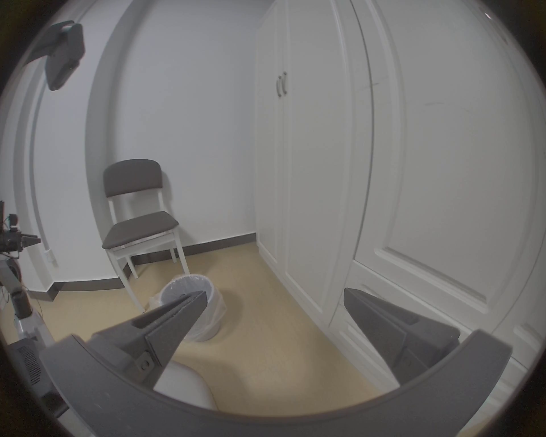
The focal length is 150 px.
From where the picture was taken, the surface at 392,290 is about 258mm away.
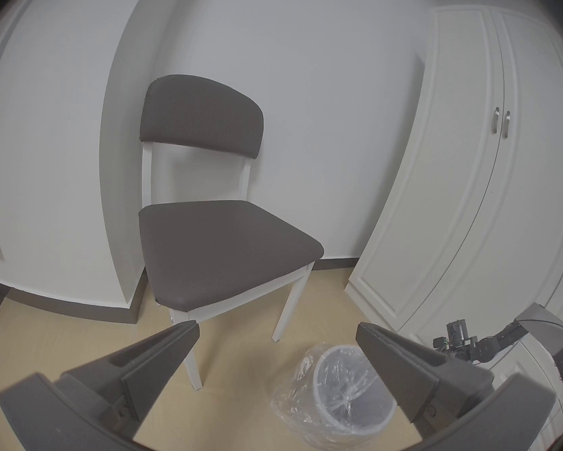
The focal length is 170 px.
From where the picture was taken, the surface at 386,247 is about 769mm away.
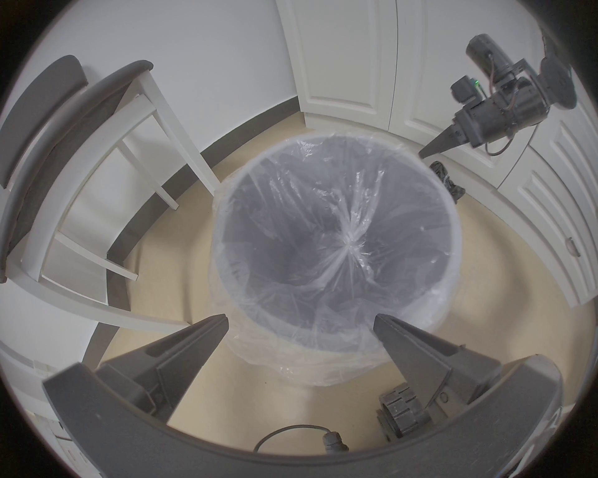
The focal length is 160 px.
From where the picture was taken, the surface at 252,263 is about 161mm away.
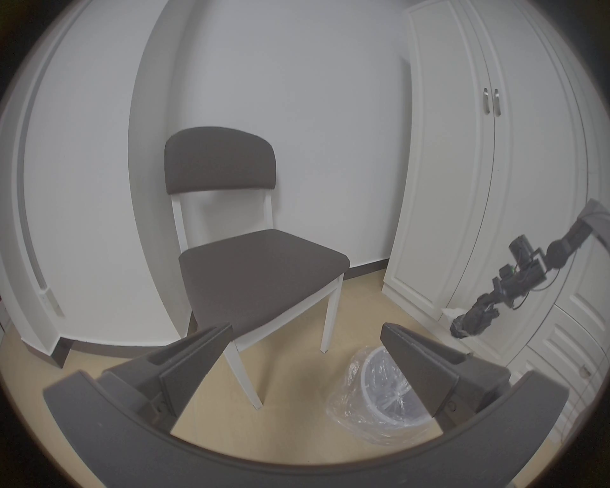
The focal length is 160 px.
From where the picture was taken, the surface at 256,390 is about 437mm away.
